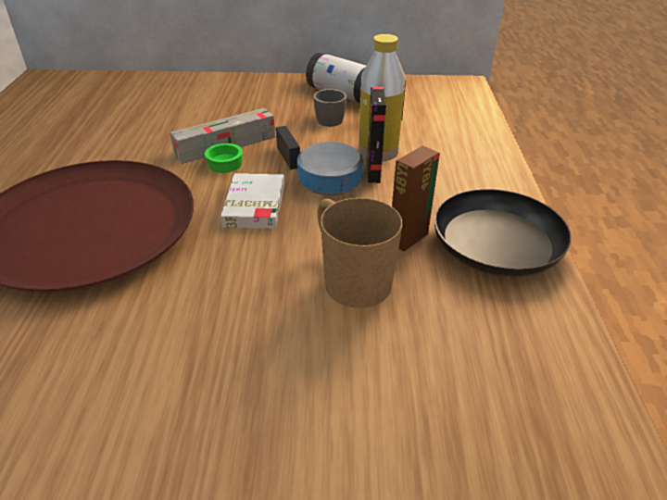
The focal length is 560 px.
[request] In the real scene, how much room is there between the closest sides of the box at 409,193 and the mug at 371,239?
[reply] Approx. 1.4 inches.
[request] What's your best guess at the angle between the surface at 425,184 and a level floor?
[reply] Approx. 90°.
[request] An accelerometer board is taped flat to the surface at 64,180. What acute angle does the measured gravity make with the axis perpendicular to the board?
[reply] Approx. 23°.
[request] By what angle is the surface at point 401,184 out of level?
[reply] Approx. 90°.
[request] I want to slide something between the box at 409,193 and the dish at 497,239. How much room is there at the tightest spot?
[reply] Approx. 0.2 inches.
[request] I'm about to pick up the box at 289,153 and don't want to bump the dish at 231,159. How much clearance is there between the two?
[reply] Approx. 2.1 inches.
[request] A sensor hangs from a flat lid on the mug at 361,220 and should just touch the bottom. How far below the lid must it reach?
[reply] Approx. 3.0 inches.
